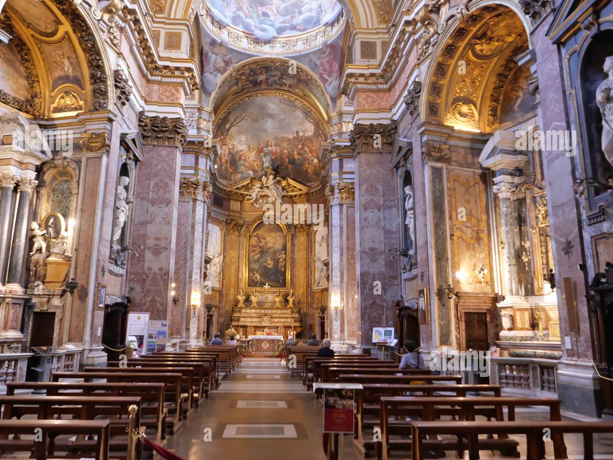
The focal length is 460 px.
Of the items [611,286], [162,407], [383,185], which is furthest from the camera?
[383,185]

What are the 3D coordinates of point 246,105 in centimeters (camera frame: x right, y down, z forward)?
(-414, -856, 3190)

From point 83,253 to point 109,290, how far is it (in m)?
2.13

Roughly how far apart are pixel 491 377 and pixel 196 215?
656 inches

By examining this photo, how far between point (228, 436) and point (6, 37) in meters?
7.93

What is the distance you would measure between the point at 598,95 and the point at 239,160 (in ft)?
91.8

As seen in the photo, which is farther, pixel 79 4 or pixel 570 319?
pixel 79 4

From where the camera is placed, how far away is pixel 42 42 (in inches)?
489

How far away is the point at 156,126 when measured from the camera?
55.9 feet

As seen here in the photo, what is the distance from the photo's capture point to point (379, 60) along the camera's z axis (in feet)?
63.3

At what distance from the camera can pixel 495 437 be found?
19.8ft

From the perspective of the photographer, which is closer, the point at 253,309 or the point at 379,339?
the point at 379,339

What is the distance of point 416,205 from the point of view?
47.4ft

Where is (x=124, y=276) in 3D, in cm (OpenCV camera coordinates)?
(-603, 153, 1510)

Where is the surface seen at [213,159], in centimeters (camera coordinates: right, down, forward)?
(-592, -447, 2939)

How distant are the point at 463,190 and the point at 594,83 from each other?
598cm

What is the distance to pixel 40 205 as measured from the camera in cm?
1273

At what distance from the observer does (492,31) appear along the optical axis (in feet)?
41.8

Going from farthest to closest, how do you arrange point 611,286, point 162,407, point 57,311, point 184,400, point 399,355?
point 399,355
point 57,311
point 184,400
point 611,286
point 162,407

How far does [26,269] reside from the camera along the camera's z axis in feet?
39.8

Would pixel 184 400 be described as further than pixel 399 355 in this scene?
No

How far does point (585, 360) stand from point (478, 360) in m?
4.72

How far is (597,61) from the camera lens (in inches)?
313
